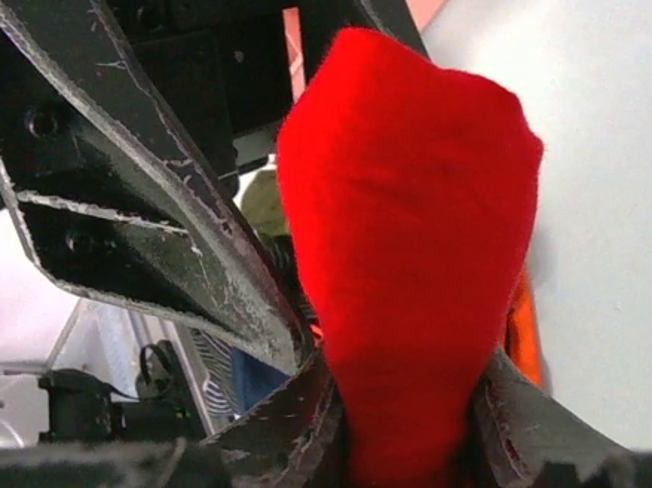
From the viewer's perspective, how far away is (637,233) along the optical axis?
12.82 inches

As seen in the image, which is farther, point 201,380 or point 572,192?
point 201,380

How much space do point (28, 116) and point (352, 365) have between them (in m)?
0.097

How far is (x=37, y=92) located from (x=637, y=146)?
0.982 ft

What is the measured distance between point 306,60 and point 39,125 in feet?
0.248

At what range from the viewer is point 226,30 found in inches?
7.11

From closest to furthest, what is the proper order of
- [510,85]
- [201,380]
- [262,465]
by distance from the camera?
[262,465]
[510,85]
[201,380]

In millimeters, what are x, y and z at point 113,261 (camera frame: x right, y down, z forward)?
(-51, 4, 163)

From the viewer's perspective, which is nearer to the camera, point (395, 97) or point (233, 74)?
point (395, 97)

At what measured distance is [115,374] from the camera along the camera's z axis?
0.767 metres

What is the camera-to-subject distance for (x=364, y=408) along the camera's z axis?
0.099 meters

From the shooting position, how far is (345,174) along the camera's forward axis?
0.312 feet

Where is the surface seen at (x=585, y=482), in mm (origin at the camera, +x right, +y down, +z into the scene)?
(17, 16, 39)

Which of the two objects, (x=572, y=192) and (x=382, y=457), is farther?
(x=572, y=192)

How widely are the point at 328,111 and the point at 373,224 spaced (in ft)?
0.059

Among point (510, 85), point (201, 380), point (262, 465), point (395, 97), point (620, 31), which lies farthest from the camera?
point (201, 380)

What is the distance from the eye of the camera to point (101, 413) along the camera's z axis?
1.825 ft

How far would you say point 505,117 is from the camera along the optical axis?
0.327 feet

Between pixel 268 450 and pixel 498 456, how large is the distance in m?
0.028

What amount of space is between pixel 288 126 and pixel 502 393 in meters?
0.053

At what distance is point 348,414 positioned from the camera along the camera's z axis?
0.311 ft

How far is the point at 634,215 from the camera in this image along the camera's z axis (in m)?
0.329

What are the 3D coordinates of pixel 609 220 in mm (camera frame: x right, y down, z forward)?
(159, -13, 339)
